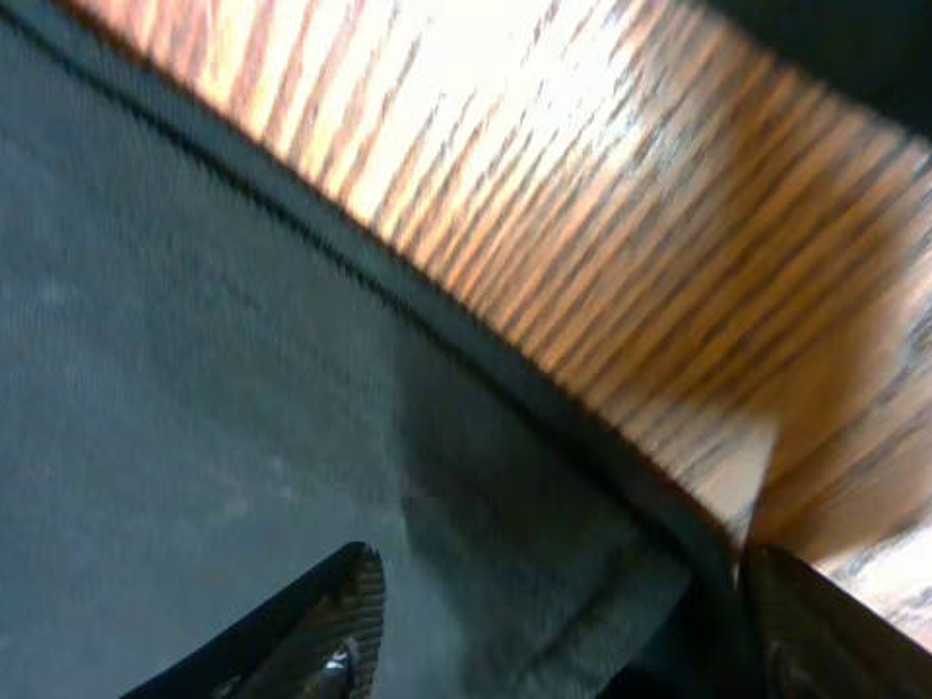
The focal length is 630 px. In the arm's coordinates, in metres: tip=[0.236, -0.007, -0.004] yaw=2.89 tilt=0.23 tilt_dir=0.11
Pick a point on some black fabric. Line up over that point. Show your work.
Black fabric: at (237, 406)
Spot straight below the gripper: (571, 538)
Gap right in the image ≈ -0.059 m
Gap up in the image ≈ 0.016 m
Image right, in the arm's axes = (cos(yaw), sin(yaw)) = (cos(2.89), sin(2.89)) = (-0.969, 0.249)
Image up, in the arm's axes = (-sin(yaw), cos(yaw)) = (-0.249, -0.969)
Move = gap right * image right + gap up * image up = -0.059 * (-0.969, 0.249) + 0.016 * (-0.249, -0.969) = (0.053, -0.030) m
Target = tip + move = (0.236, -0.007) + (0.053, -0.030) = (0.289, -0.037) m
Length of the move = sqrt(0.053^2 + (-0.030)^2) = 0.061 m
Already lined up (within 0.02 m)? 0.061 >= 0.02, so no
